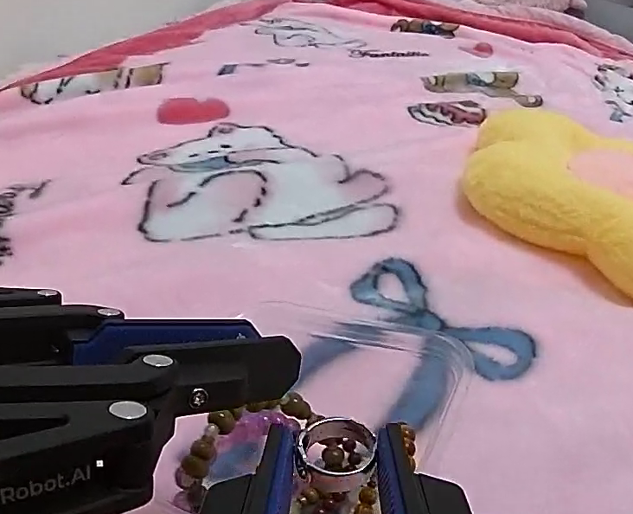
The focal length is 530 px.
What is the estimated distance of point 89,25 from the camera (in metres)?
1.15

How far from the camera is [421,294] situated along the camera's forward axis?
32.4 centimetres

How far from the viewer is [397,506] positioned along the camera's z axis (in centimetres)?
8.8

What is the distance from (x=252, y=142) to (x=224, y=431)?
1.367 ft

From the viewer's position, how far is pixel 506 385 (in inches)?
10.08

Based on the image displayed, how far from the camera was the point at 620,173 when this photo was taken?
404 millimetres

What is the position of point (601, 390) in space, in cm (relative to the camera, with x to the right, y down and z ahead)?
(15.3, 6.9, 25.0)

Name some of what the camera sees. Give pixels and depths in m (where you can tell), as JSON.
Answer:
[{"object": "tray", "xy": [423, 353], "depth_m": 0.278}, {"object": "wide silver ring", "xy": [336, 457]}]

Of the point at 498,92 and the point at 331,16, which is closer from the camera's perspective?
the point at 498,92

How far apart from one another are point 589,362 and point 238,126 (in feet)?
1.49

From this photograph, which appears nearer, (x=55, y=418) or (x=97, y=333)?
(x=55, y=418)

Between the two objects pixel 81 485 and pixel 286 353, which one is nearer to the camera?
pixel 81 485

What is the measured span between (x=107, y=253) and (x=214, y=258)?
0.08 m

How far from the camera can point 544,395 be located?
25.0 cm

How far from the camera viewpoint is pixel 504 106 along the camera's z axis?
693 mm

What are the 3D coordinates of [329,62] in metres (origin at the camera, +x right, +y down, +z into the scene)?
(0.021, -0.332, 0.867)

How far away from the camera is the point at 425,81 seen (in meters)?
0.77

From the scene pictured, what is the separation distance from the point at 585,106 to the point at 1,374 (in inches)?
36.21
